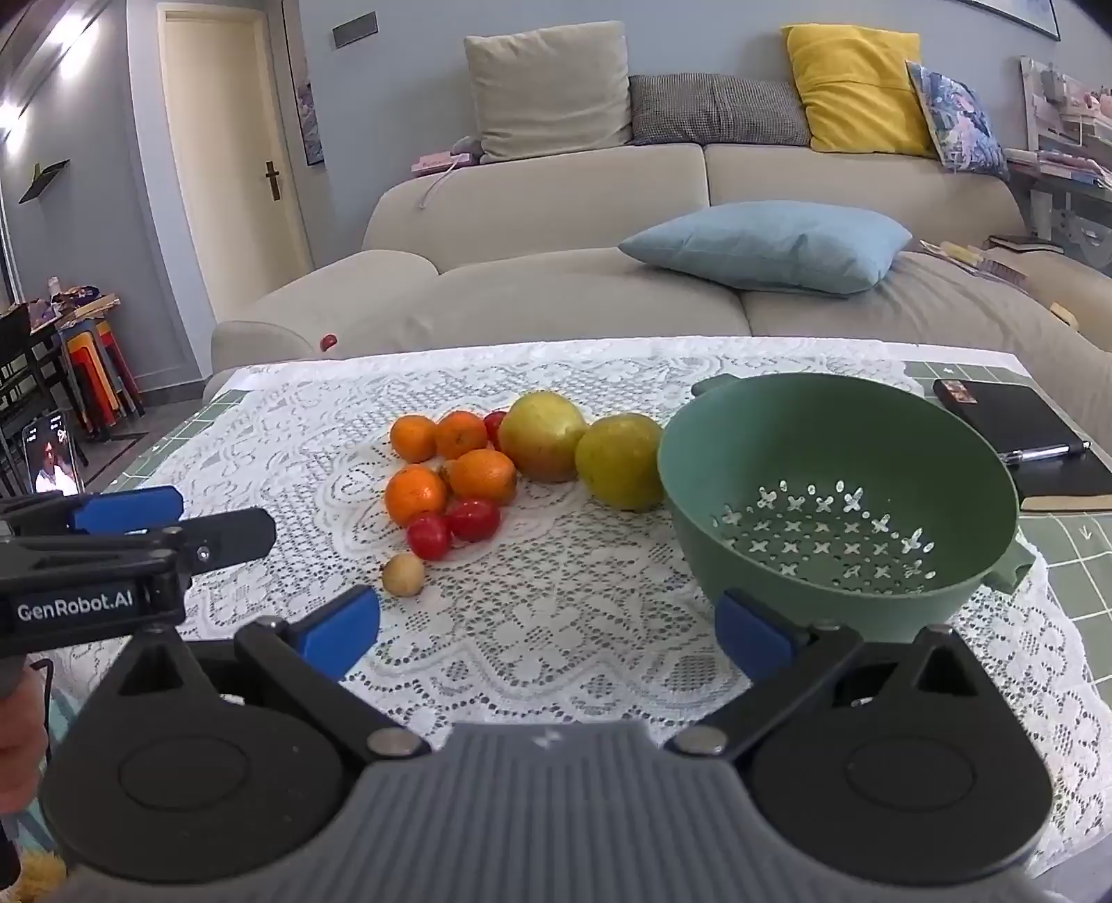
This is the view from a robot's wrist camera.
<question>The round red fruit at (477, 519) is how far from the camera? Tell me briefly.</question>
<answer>It's 33.7 cm away.</answer>
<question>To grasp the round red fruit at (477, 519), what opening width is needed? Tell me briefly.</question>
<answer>That'd be about 3.5 cm.</answer>
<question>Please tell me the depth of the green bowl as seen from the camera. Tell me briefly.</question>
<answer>Roughly 31.5 cm from the viewpoint.</answer>
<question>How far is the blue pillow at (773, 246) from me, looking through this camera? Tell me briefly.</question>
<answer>Roughly 68.8 cm from the viewpoint.</answer>
